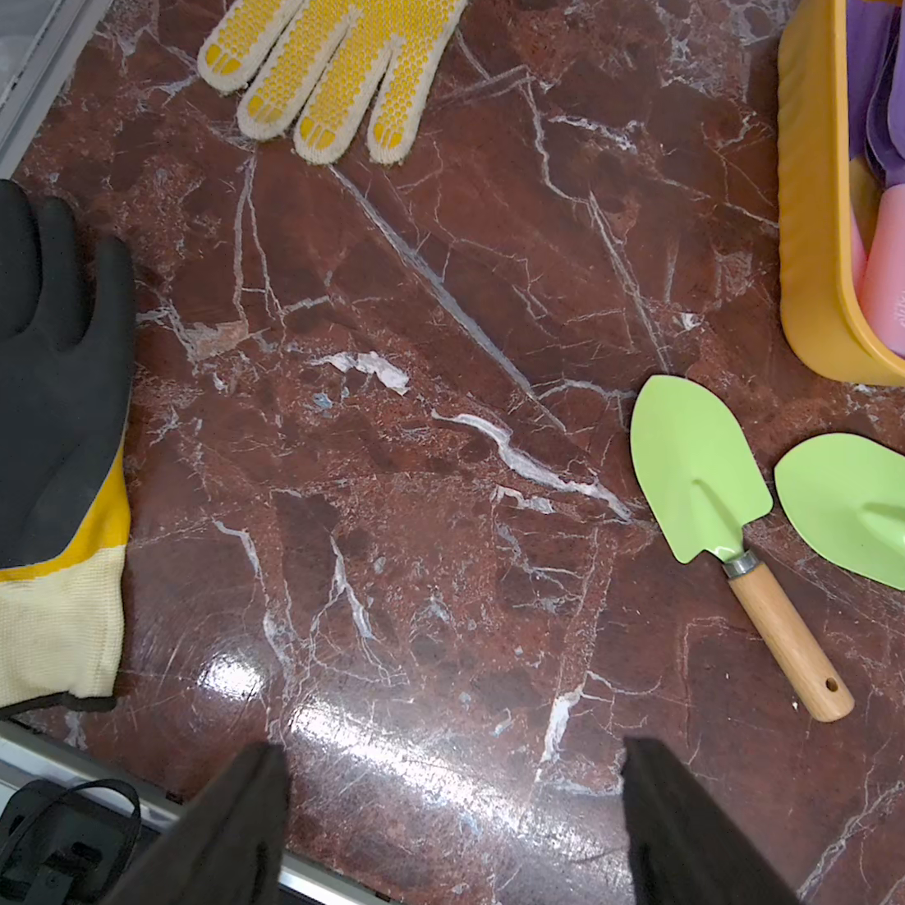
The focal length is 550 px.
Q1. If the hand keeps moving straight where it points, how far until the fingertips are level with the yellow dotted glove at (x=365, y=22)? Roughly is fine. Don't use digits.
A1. Thirty-two centimetres.

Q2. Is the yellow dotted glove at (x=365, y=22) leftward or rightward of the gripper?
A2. Left.

